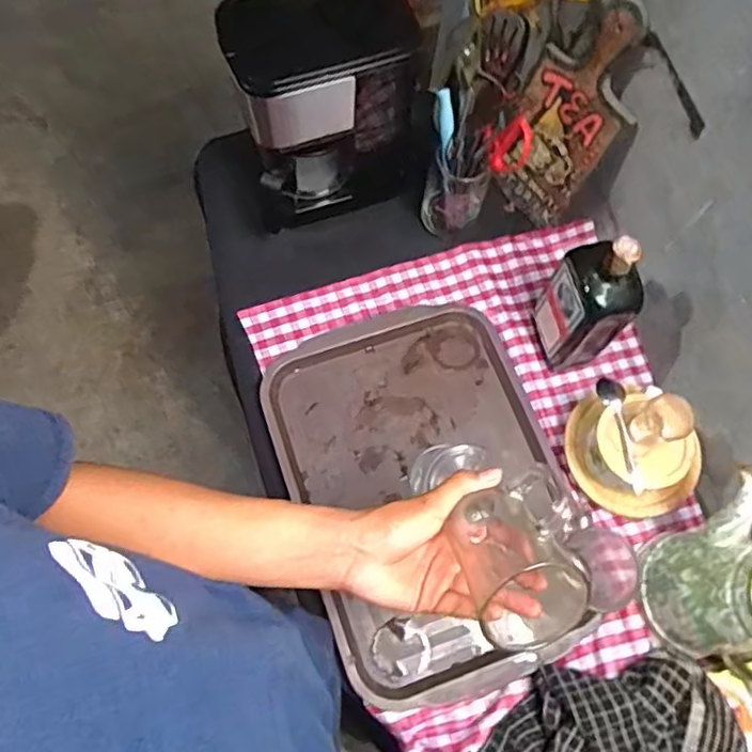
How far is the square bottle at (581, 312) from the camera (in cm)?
73.6
